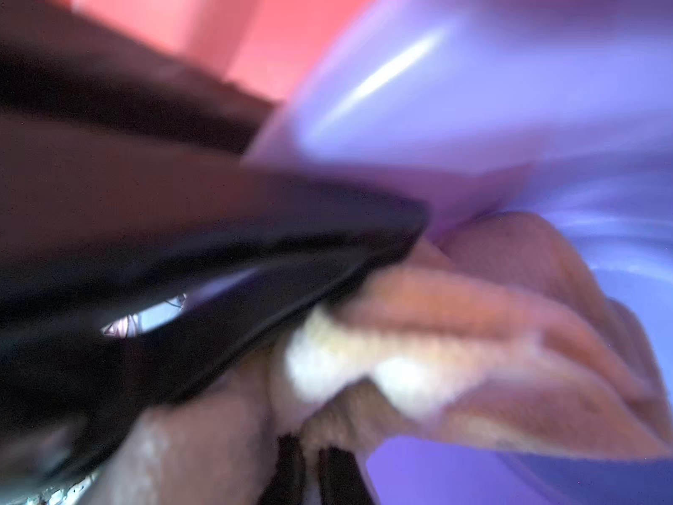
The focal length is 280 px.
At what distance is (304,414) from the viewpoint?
0.070 meters

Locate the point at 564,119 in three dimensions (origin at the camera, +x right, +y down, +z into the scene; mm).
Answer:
(40, -22, 53)

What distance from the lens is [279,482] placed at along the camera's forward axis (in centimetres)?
6.1

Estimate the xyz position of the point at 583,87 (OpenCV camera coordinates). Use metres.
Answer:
(0.041, -0.025, 0.050)

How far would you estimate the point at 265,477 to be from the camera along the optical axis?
0.065m

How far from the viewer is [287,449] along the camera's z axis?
0.227 ft

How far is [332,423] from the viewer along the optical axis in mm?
76

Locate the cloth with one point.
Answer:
(464,314)

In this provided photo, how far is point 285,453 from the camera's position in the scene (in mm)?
68

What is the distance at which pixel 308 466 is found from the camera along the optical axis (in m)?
0.070

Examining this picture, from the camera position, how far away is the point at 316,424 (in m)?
0.074

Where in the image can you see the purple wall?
(572, 109)
